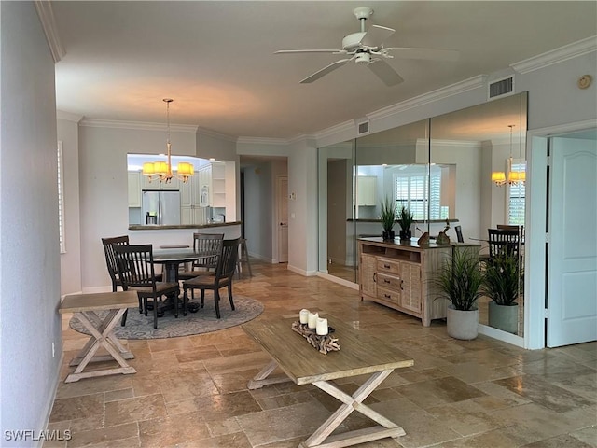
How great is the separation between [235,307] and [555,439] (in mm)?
4017

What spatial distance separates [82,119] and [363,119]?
422cm

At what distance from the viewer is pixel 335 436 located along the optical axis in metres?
2.53

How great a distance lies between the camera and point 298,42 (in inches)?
136

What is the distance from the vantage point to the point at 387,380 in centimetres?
343

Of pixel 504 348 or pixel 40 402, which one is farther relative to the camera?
pixel 504 348

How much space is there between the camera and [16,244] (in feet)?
6.85

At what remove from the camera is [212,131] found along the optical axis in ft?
25.1

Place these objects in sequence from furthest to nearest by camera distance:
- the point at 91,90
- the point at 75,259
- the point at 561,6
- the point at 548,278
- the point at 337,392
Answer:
the point at 75,259
the point at 91,90
the point at 548,278
the point at 561,6
the point at 337,392

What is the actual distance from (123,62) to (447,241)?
3919mm

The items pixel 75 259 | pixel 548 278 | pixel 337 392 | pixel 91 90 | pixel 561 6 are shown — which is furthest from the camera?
pixel 75 259

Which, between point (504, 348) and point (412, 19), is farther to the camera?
point (504, 348)

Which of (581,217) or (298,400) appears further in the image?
(581,217)

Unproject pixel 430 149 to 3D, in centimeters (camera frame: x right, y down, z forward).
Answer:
(160, -90, 528)

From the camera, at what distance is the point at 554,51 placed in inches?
145

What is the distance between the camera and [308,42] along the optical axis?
11.4 feet

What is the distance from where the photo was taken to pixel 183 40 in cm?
344

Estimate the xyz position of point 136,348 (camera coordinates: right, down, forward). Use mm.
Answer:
(-1565, 1204, 4203)

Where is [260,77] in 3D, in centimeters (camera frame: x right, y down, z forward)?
(-38, -149, 441)

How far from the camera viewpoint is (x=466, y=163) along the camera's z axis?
4812 millimetres

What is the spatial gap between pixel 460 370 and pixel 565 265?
5.07ft

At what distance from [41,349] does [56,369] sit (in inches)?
30.5

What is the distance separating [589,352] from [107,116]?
21.6 ft
